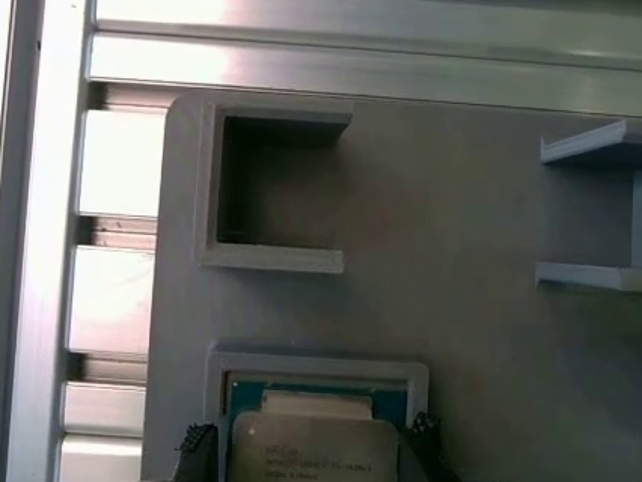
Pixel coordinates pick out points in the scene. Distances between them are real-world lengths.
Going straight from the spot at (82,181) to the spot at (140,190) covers 18 mm.
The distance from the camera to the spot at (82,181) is 170 mm.
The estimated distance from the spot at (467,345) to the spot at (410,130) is 63 mm.
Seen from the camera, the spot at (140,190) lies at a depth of 171 mm.
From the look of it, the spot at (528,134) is 176 mm from the camera.
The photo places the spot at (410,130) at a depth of 173 mm.
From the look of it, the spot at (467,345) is 174 mm from the camera.
